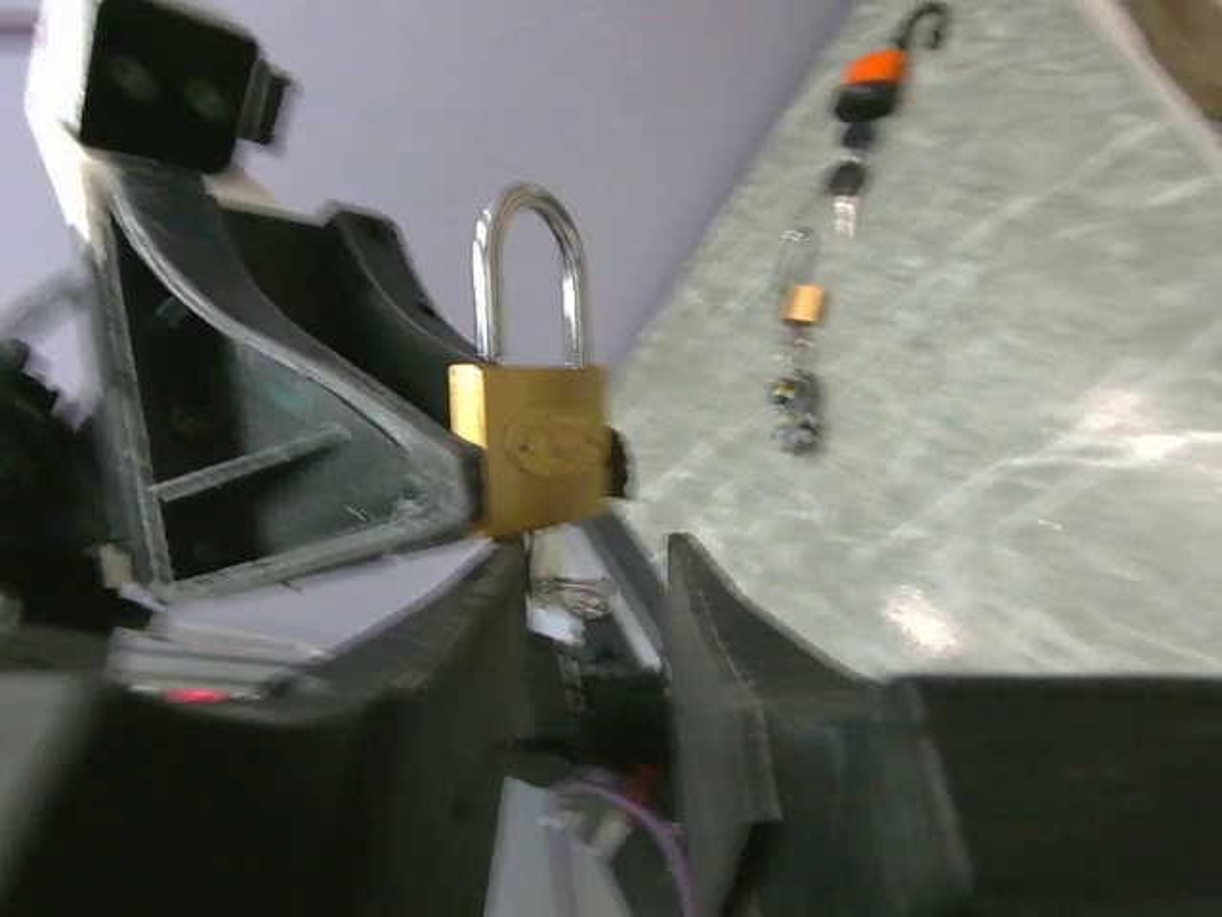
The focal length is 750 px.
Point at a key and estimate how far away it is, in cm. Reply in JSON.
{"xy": [846, 180], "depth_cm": 53.6}
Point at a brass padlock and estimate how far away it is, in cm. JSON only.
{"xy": [537, 421], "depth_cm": 14.1}
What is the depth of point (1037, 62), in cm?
45.4
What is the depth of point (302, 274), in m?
0.207
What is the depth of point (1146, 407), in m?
0.359
